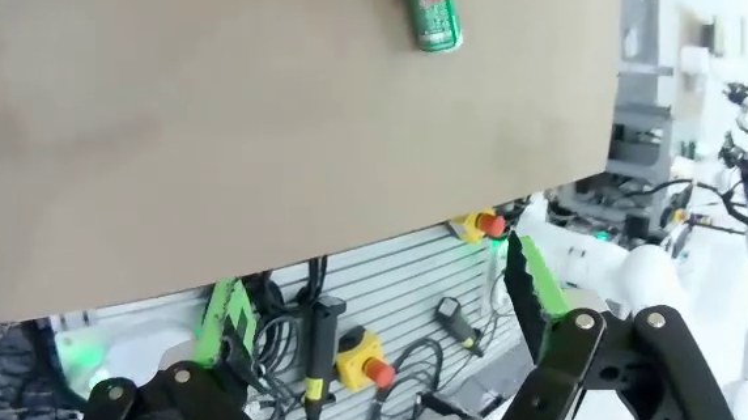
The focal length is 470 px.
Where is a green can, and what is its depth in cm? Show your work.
Position in the image: (438, 30)
Edge pixels: (412, 21), (457, 10)
Apparent size = √((457 − 412)² + (21 − 10)²) = 46 px
Real size ≈ 5.4 cm
Depth = focal length × real size / apparent size = 470 × 5.4 / 46 = 55.2 cm
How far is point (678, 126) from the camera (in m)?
2.240
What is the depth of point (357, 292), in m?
0.769
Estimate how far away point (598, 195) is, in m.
2.932
